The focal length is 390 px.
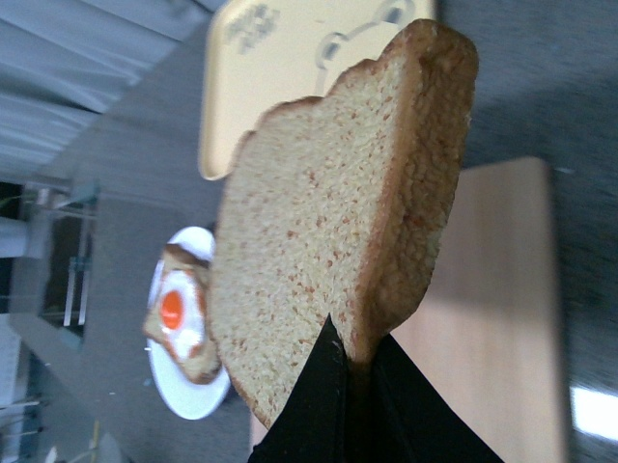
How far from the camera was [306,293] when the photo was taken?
11.5cm

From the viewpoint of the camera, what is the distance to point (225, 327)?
172 millimetres

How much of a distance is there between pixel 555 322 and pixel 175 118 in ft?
1.78

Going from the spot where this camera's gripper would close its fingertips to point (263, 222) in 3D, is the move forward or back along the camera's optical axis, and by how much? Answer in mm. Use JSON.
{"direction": "forward", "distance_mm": 57}

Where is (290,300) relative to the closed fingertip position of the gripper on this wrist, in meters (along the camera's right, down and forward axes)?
(-0.014, -0.002, 0.024)

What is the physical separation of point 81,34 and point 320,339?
68.5 cm

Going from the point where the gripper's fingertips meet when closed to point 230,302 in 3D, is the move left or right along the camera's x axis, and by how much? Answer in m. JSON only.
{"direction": "left", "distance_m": 0.043}

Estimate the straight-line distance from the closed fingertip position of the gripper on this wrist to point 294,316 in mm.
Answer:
23

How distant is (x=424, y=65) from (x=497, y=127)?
17.3cm

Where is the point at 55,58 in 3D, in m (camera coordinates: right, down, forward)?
(-0.437, -0.306, 0.655)

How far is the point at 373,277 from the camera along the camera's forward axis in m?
0.08

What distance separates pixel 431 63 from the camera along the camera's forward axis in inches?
3.20

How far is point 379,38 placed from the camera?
0.29 m

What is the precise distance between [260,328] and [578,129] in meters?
0.19

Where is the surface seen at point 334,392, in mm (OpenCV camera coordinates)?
(5, 28, 70)

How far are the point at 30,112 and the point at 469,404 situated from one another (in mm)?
1127

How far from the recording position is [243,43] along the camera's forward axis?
17.39 inches

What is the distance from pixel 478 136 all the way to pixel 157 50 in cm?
57.0

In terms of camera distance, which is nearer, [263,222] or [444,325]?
[263,222]

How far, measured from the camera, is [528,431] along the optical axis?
186 mm

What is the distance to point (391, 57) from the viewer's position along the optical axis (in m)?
0.09

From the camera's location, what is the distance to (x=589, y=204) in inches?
7.47

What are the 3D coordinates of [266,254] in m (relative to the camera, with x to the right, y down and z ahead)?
(-0.017, 0.007, 0.148)

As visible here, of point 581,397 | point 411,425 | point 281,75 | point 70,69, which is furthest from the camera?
point 70,69

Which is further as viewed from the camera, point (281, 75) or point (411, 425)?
point (281, 75)

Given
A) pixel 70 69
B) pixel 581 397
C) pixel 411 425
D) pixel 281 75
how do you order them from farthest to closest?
pixel 70 69 > pixel 281 75 > pixel 581 397 > pixel 411 425

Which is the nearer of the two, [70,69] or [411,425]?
[411,425]
